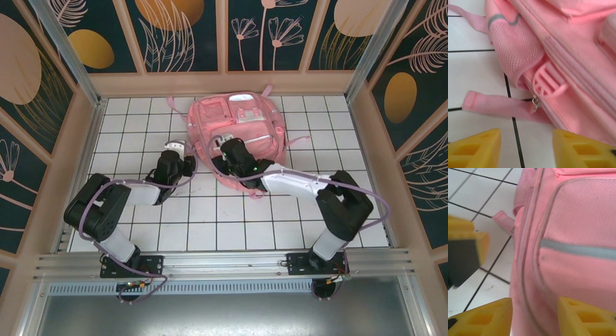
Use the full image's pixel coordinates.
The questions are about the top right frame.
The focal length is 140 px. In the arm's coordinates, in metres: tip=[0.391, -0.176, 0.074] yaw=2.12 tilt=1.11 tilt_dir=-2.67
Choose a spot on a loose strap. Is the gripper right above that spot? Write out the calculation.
Loose strap: at (493, 106)
Spot straight below the gripper: (515, 154)
Error right in the picture: about -0.029 m
Error up in the picture: about 0.052 m
Picture right, in the arm's axes = (cos(yaw), sin(yaw)) = (cos(2.12), sin(2.12)) = (-0.522, 0.853)
Picture up, in the arm's axes = (-sin(yaw), cos(yaw)) = (-0.853, -0.522)
Move = error right * picture right + error up * picture up = -0.029 * (-0.522, 0.853) + 0.052 * (-0.853, -0.522) = (-0.029, -0.052) m
Goal = tip + move = (0.391, -0.176) + (-0.029, -0.052) = (0.362, -0.228) m
Distance to move = sqrt((-0.029)^2 + (-0.052)^2) = 0.060 m
Lined up (within 0.02 m)? 0.060 >= 0.02, so no
